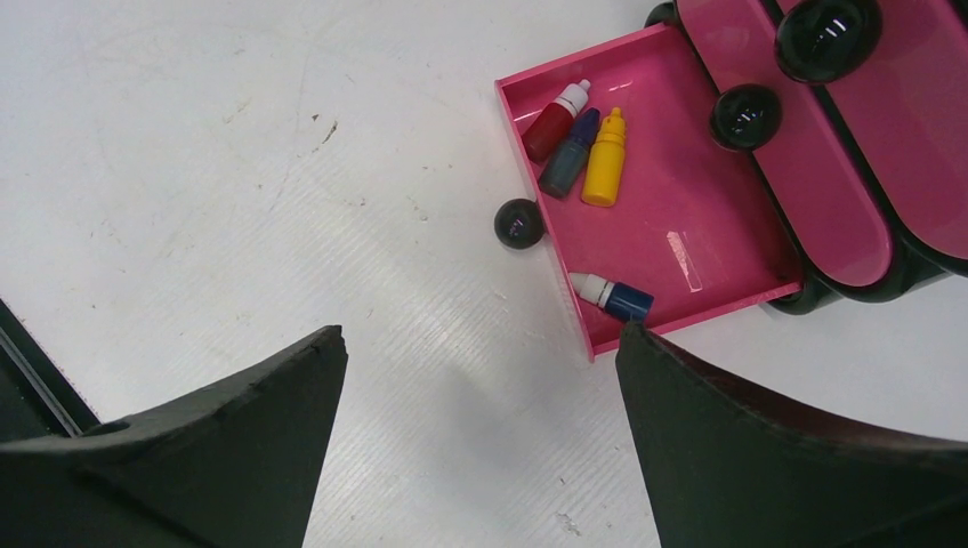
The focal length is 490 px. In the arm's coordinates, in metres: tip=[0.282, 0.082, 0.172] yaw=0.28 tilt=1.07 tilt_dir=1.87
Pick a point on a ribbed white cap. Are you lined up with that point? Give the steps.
Ribbed white cap: pixel (593, 288)
Where the gripper would land if lowered straight down: (494, 354)
Gap right in the image ≈ 0.059 m
Gap up in the image ≈ 0.037 m
Image right, in the arm's axes = (cos(yaw), sin(yaw)) = (cos(0.28), sin(0.28)) = (0.961, 0.276)
Image up, in the arm's axes = (-sin(yaw), cos(yaw)) = (-0.276, 0.961)
Move = gap right · image right + gap up · image up = 0.059 · (0.961, 0.276) + 0.037 · (-0.276, 0.961) = (0.046, 0.052) m
Goal = tip + move = (0.282, 0.082) + (0.046, 0.052) = (0.328, 0.134) m
Distance to move = √(0.046² + 0.052²) = 0.069 m
Lined up (within 0.02 m)? 0.069 ≥ 0.02, so no
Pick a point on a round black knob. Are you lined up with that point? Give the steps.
Round black knob: pixel (828, 33)
Where the gripper would land if lowered straight down: (494, 354)
Gap right in the image ≈ 0.116 m
Gap up in the image ≈ 0.100 m
Image right, in the arm's axes = (cos(yaw), sin(yaw)) = (cos(0.28), sin(0.28)) = (0.961, 0.276)
Image up, in the arm's axes = (-sin(yaw), cos(yaw)) = (-0.276, 0.961)
Move = gap right · image right + gap up · image up = 0.116 · (0.961, 0.276) + 0.100 · (-0.276, 0.961) = (0.084, 0.128) m
Goal = tip + move = (0.282, 0.082) + (0.084, 0.128) = (0.366, 0.210) m
Distance to move = √(0.084² + 0.128²) = 0.153 m
Lined up (within 0.02 m)? 0.153 ≥ 0.02, so no
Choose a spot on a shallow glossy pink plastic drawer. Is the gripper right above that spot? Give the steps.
Shallow glossy pink plastic drawer: pixel (691, 240)
Where the gripper would land if lowered straight down: (494, 354)
Gap right in the image ≈ 0.121 m
Gap up in the image ≈ 0.068 m
Image right, in the arm's axes = (cos(yaw), sin(yaw)) = (cos(0.28), sin(0.28)) = (0.961, 0.276)
Image up, in the arm's axes = (-sin(yaw), cos(yaw)) = (-0.276, 0.961)
Move = gap right · image right + gap up · image up = 0.121 · (0.961, 0.276) + 0.068 · (-0.276, 0.961) = (0.098, 0.099) m
Goal = tip + move = (0.282, 0.082) + (0.098, 0.099) = (0.380, 0.181) m
Distance to move = √(0.098² + 0.099²) = 0.139 m
Lined up (within 0.02 m)? 0.139 ≥ 0.02, so no
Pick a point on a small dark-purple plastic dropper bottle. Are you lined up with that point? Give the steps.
Small dark-purple plastic dropper bottle: pixel (570, 160)
Where the gripper would land if lowered straight down: (494, 354)
Gap right in the image ≈ 0.047 m
Gap up in the image ≈ 0.114 m
Image right, in the arm's axes = (cos(yaw), sin(yaw)) = (cos(0.28), sin(0.28)) = (0.961, 0.276)
Image up, in the arm's axes = (-sin(yaw), cos(yaw)) = (-0.276, 0.961)
Move = gap right · image right + gap up · image up = 0.047 · (0.961, 0.276) + 0.114 · (-0.276, 0.961) = (0.014, 0.123) m
Goal = tip + move = (0.282, 0.082) + (0.014, 0.123) = (0.296, 0.205) m
Distance to move = √(0.014² + 0.123²) = 0.124 m
Lined up (within 0.02 m)? 0.124 ≥ 0.02, so no
